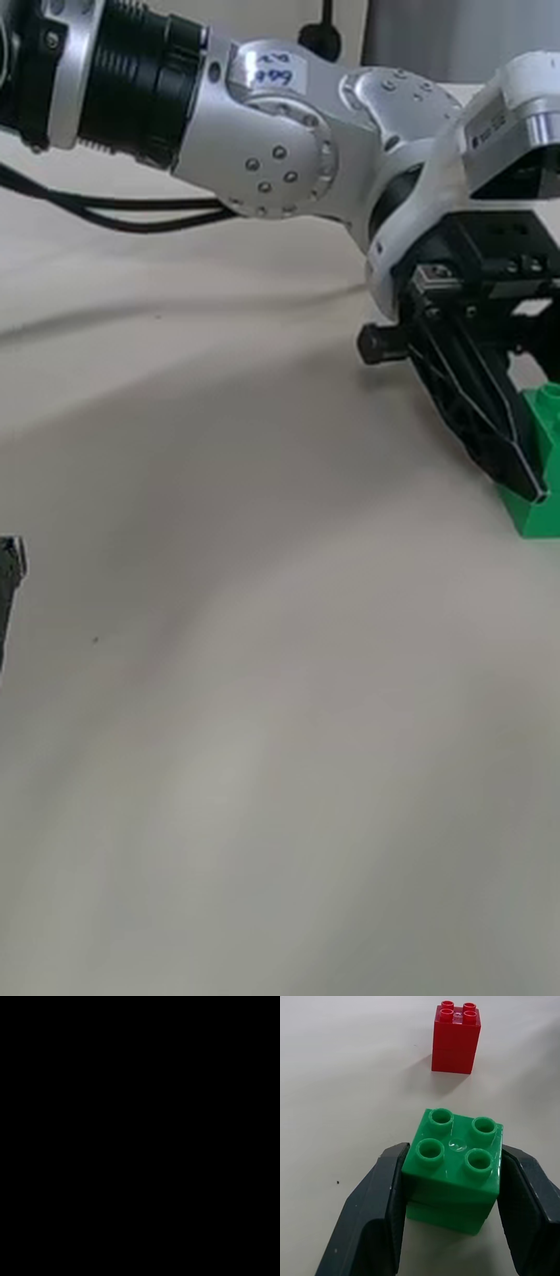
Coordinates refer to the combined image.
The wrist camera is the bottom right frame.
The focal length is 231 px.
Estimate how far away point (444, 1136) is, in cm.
8.7
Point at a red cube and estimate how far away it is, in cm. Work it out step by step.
Location: (455, 1038)
Edge pixels: (453, 1072), (459, 1007)
Size in pixels = √((459 - 453)² + (1072 - 1007)²) = 65 px
Physical size ≈ 4.9 cm
Distance from the camera = focal length × physical size / size in pixels = 231 × 4.9 / 65 = 17.4 cm
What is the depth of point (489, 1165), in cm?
7.4
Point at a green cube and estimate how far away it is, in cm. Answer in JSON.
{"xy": [454, 1167], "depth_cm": 7.7}
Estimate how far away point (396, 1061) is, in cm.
19.5
